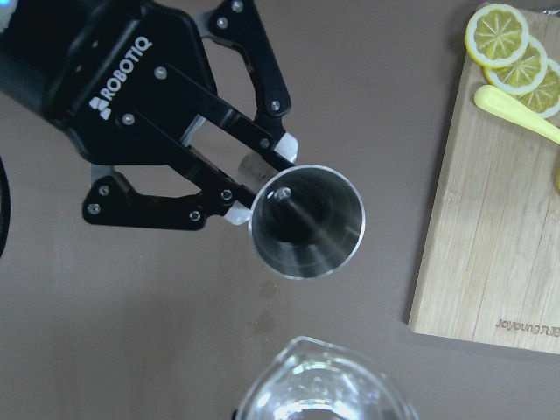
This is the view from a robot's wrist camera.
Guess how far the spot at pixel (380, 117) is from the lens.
Approximately 40.3 centimetres
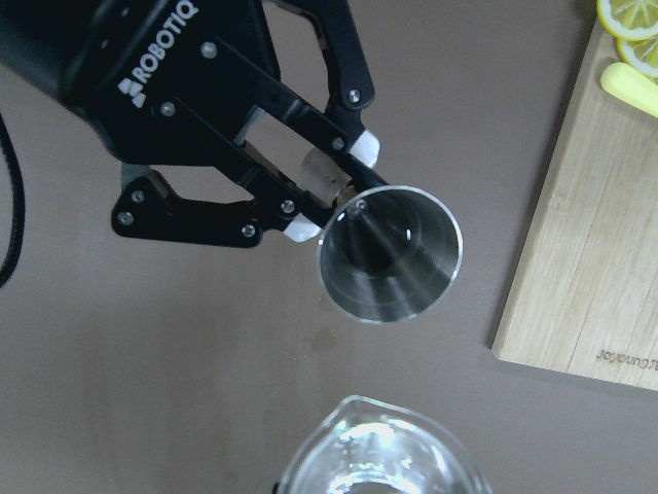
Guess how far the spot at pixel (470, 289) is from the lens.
Approximately 41.6 centimetres
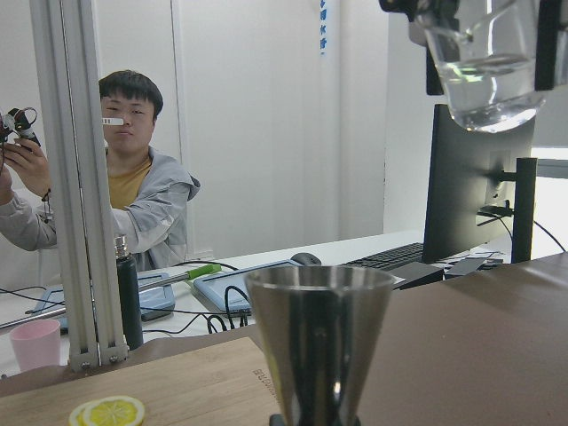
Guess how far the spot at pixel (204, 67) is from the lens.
Approximately 243.4 centimetres
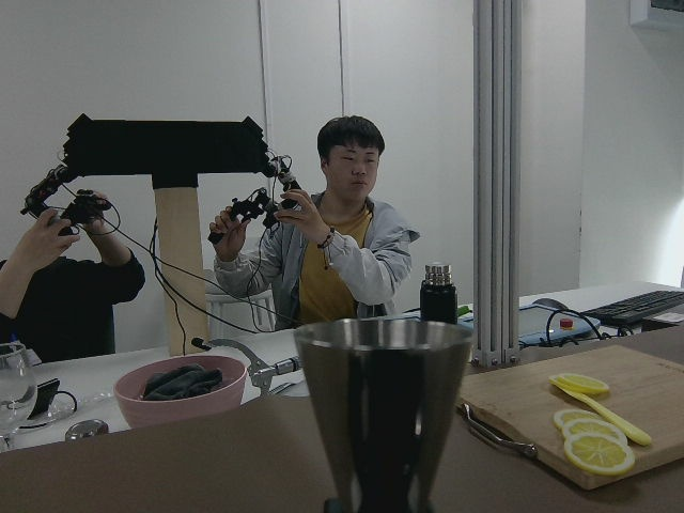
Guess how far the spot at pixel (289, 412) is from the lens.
Approximately 61.0 centimetres
